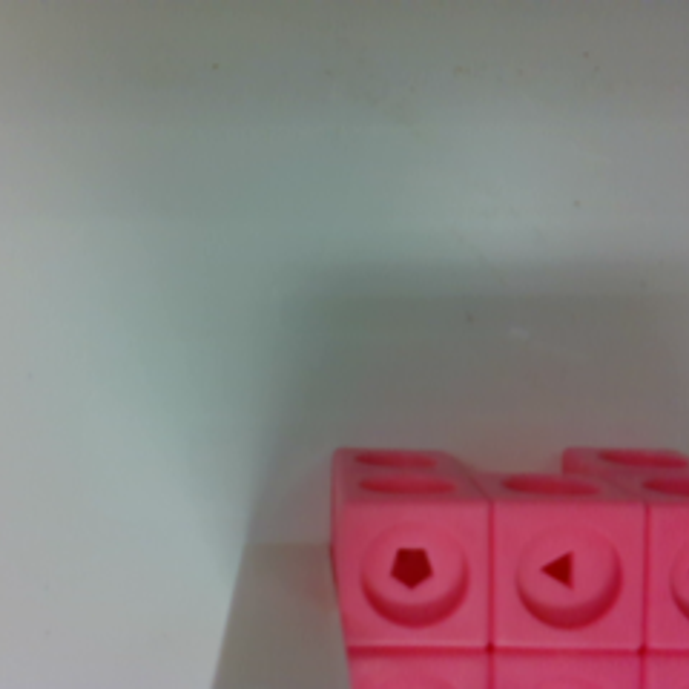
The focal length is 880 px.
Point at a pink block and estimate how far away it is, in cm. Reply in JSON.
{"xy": [566, 532], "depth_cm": 10.8}
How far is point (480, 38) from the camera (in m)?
0.145
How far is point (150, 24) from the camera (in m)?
0.144
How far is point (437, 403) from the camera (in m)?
0.147
